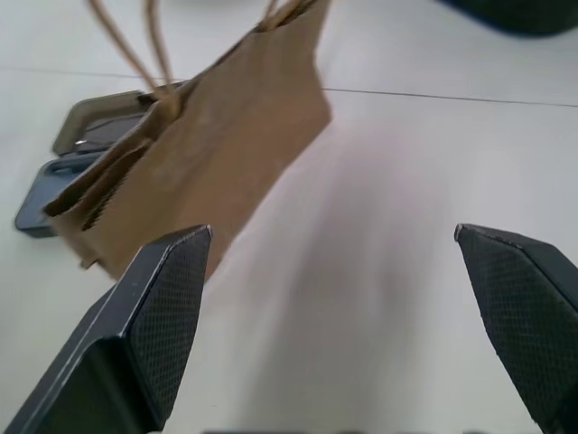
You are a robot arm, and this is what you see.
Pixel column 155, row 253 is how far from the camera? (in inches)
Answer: roughly 3 in
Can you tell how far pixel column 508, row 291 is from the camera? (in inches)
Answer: roughly 3 in
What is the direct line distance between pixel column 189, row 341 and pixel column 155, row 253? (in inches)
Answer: roughly 1 in
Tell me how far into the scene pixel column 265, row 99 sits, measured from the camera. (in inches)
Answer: roughly 8 in
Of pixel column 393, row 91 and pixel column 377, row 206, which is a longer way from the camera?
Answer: pixel column 393, row 91
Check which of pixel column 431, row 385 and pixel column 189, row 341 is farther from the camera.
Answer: pixel column 431, row 385
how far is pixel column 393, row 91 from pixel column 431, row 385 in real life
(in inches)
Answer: roughly 10 in
